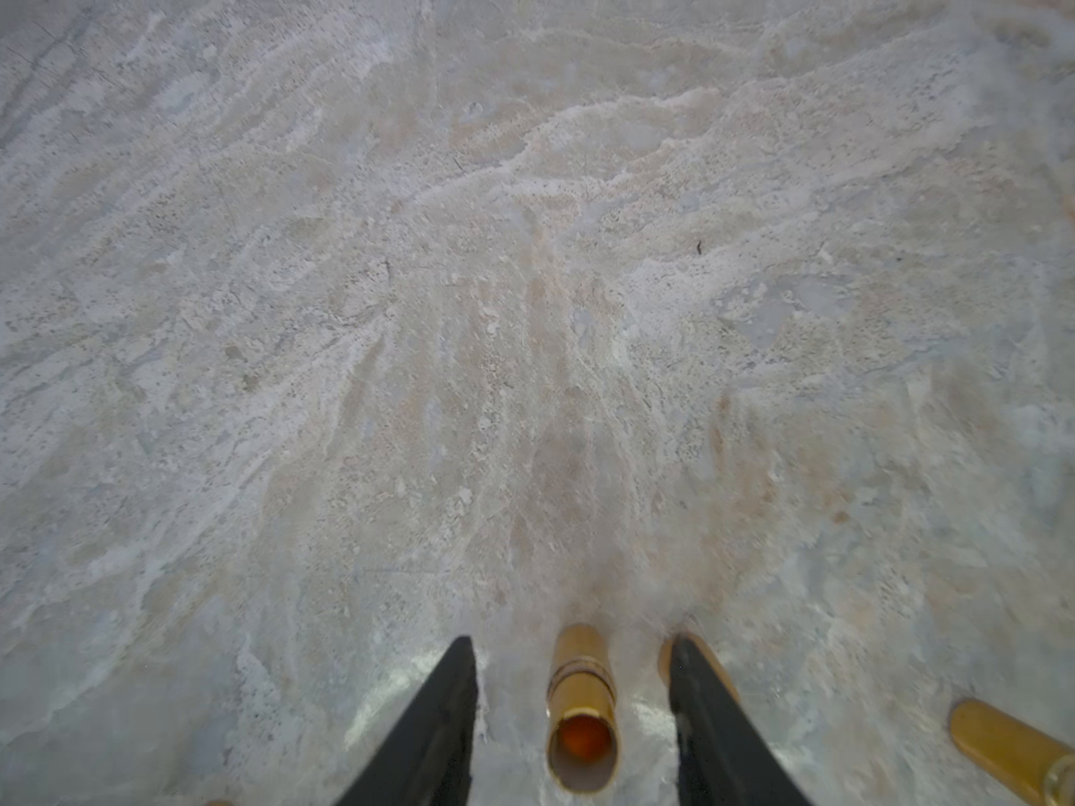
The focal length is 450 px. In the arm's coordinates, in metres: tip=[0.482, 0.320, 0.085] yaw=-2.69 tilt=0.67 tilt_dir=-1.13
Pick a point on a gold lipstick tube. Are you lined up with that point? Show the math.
Gold lipstick tube: at (582, 711)
Spot straight below the gripper: (580, 599)
Offset right in the image ~ 0.001 m
Offset up in the image ~ -0.013 m
Image right, in the arm's axes = (cos(yaw), sin(yaw)) = (cos(-2.69), sin(-2.69)) = (-0.900, -0.436)
Image up, in the arm's axes = (-sin(yaw), cos(yaw)) = (0.436, -0.900)
Move = offset right * image right + offset up * image up = 0.001 * (-0.900, -0.436) + (-0.013) * (0.436, -0.900) = (-0.007, 0.011) m
New position = tip + move = (0.482, 0.320) + (-0.007, 0.011) = (0.475, 0.331) m
Distance to move = sqrt((-0.007)**2 + 0.011**2) = 0.013 m
Lined up (within 0.02 m)? 0.013 < 0.02, so yes
